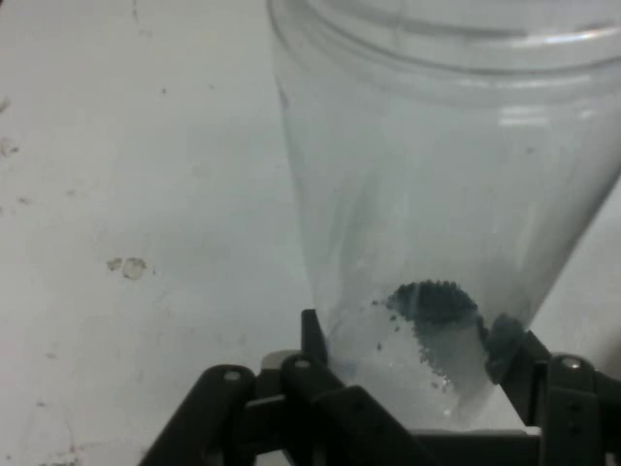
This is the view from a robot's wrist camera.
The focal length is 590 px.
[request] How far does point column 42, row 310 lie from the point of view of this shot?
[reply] Around 29.4 centimeters.
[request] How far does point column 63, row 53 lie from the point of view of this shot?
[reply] Around 40.1 centimeters.
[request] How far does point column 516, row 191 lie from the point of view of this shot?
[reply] Around 30.1 centimeters.
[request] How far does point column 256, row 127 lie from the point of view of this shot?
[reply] Around 34.9 centimeters.
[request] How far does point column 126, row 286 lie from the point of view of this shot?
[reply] Around 29.7 centimeters.
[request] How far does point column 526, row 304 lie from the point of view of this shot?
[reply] Around 27.9 centimeters.
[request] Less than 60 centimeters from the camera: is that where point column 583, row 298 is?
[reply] Yes
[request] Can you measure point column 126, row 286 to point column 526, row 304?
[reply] Estimated: 19.6 centimeters.
